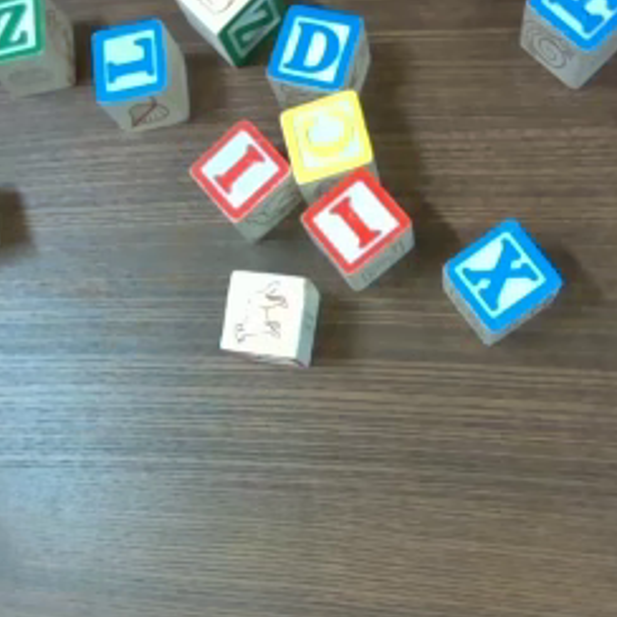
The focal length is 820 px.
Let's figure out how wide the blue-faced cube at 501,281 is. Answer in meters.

0.032 m

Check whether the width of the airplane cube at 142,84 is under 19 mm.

No

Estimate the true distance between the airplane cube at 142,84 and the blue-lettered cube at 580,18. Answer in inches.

6.4 in

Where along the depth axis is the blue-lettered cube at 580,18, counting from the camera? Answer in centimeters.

28.3 cm

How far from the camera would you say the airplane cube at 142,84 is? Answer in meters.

0.321 m

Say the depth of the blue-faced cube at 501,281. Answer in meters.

0.283 m

